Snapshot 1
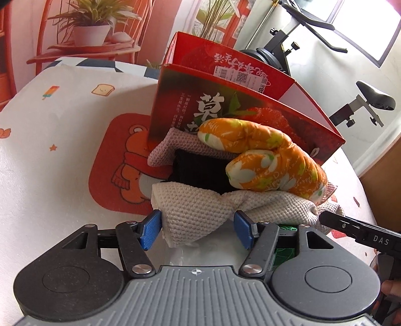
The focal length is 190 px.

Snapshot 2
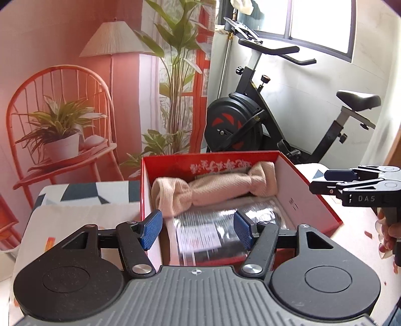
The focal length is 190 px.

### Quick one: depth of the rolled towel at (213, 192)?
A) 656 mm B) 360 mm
B

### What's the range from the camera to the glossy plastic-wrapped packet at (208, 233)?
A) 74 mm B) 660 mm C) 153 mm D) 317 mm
D

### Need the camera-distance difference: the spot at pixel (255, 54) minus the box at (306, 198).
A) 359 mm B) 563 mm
B

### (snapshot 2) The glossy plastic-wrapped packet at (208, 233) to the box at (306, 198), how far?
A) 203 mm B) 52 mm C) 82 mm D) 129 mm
A

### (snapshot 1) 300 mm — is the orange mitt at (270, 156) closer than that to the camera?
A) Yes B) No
A

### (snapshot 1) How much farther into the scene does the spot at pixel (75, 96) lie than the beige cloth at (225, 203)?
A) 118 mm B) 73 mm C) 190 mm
A

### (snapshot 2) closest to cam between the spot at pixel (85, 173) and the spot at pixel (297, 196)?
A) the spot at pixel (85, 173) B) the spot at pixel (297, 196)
B

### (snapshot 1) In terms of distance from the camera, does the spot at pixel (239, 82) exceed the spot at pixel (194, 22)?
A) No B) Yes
A

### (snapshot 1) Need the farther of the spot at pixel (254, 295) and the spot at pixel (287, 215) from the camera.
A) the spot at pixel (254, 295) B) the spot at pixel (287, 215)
B

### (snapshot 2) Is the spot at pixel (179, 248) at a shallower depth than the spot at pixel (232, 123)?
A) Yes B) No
A

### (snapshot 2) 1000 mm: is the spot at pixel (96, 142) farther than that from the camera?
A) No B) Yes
A

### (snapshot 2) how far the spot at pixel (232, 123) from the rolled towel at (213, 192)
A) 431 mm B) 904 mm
B

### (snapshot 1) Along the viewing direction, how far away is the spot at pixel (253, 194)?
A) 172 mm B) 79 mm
A

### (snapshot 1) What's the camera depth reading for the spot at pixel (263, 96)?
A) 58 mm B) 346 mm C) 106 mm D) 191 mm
D

